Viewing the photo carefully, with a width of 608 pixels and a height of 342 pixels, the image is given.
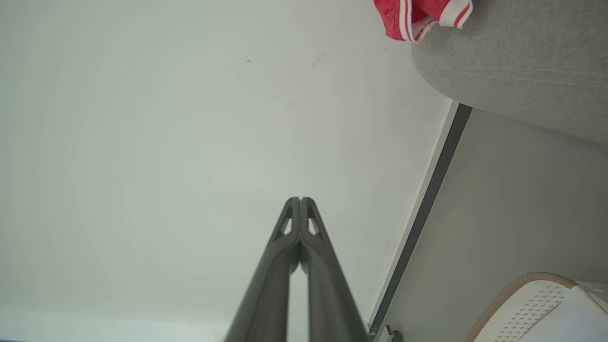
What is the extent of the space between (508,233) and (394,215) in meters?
0.305

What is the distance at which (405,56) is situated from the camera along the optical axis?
545 mm

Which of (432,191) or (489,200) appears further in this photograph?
(432,191)

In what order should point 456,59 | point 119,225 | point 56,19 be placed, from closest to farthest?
point 456,59 < point 56,19 < point 119,225

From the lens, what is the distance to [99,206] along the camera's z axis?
0.703 metres

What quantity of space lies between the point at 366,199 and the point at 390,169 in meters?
0.117

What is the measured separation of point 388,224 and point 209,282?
0.691 m

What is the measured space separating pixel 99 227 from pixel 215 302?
1.614ft

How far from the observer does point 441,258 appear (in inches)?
28.12

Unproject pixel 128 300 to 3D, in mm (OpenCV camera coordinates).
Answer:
(-701, 448, 898)

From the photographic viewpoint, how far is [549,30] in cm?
14.1

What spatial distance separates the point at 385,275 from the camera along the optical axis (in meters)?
0.882

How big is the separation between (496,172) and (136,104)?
912mm

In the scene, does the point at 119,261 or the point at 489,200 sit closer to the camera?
the point at 489,200

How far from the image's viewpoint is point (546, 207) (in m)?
0.422

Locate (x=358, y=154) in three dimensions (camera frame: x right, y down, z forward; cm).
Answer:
(15.7, -10.0, 65.8)

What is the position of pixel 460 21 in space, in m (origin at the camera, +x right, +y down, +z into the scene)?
(0.137, -0.146, 0.192)

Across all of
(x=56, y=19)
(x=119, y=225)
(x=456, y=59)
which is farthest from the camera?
(x=119, y=225)

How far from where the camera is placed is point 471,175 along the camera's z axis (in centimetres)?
61.9

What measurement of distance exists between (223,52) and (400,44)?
16.47 inches

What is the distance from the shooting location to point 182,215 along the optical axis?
2.394 feet

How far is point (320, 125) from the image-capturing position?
0.617 metres

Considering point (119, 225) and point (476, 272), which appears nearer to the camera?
point (476, 272)
